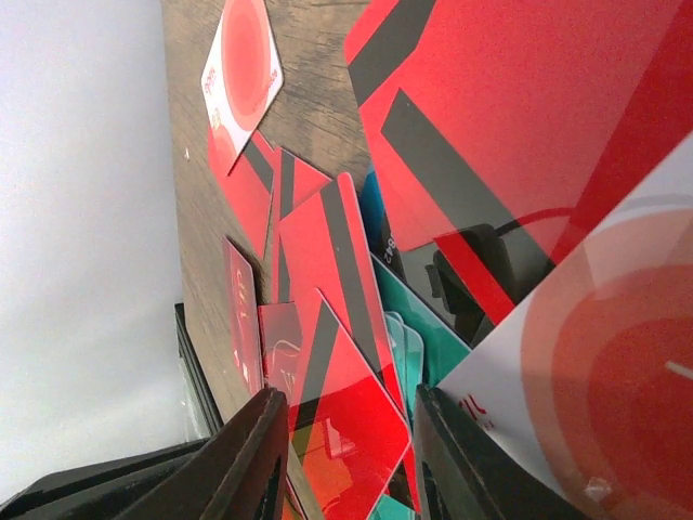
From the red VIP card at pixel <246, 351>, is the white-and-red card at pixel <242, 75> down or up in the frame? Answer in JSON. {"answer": "up"}
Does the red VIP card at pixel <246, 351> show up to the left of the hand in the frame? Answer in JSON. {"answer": true}
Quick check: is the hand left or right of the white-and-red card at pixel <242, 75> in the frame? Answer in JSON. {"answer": "right"}
